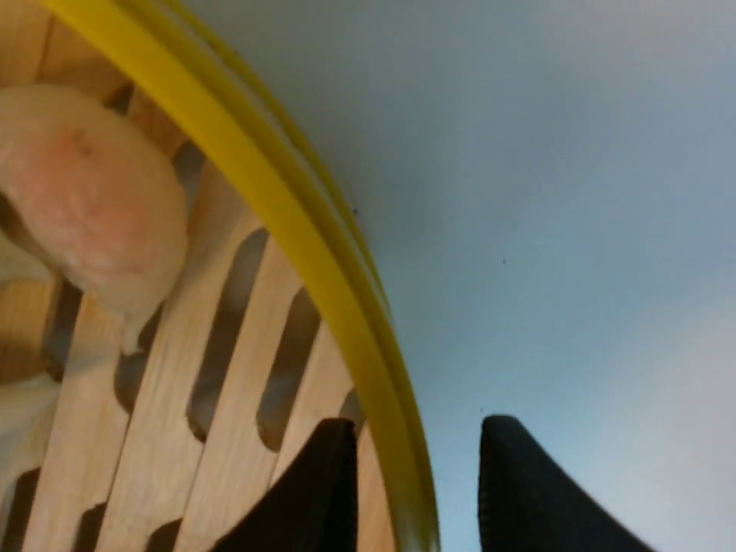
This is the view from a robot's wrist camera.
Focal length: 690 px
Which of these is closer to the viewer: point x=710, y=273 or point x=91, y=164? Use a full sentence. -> Comparing how far point x=710, y=273 and point x=91, y=164 are from the camera, the nearer is point x=91, y=164.
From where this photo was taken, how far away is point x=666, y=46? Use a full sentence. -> From the lens, point x=666, y=46 is about 14.3 centimeters away.
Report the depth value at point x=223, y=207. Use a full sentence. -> The distance between the lens and point x=223, y=207 is 12.7 centimeters.
